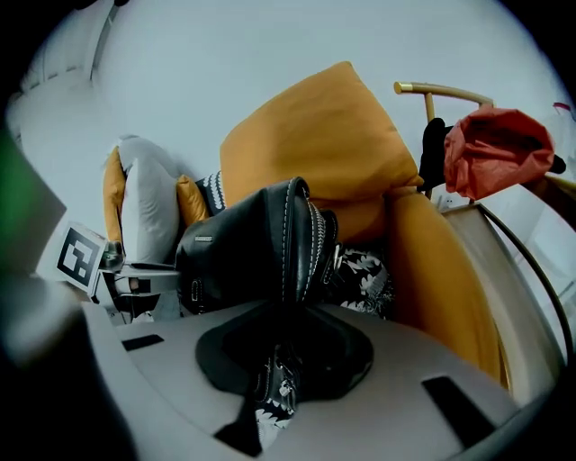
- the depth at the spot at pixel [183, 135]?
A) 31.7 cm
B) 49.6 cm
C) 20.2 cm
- B)
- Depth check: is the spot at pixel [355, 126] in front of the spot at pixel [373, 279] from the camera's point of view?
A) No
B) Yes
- B)
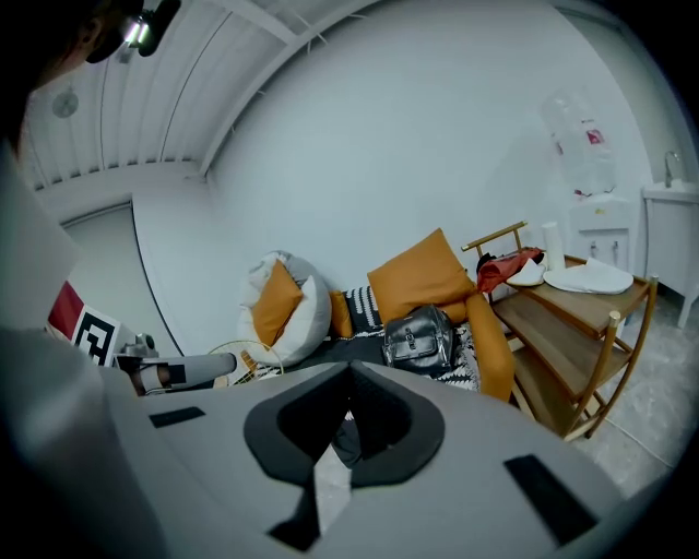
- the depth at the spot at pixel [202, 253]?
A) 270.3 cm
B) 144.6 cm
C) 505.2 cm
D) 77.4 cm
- B)
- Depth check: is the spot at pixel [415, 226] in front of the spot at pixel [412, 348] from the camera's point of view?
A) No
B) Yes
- A)
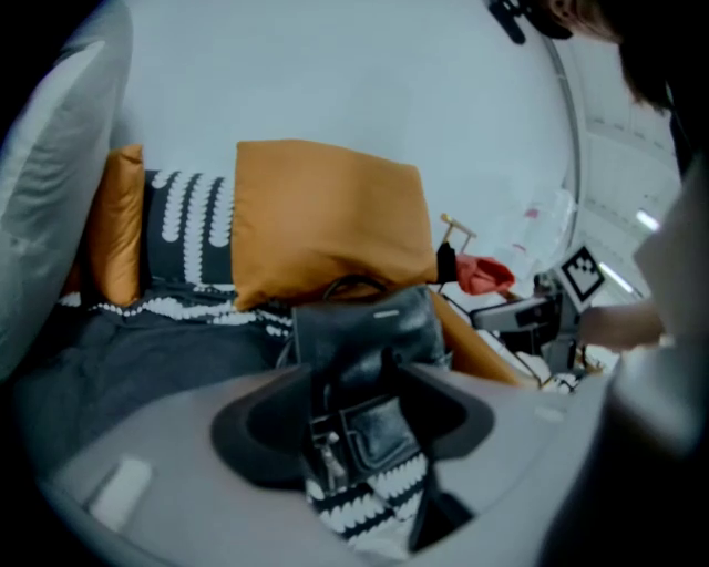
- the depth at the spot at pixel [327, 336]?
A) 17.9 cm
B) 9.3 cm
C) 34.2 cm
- A)
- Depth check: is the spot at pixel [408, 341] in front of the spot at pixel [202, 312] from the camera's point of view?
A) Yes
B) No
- A)
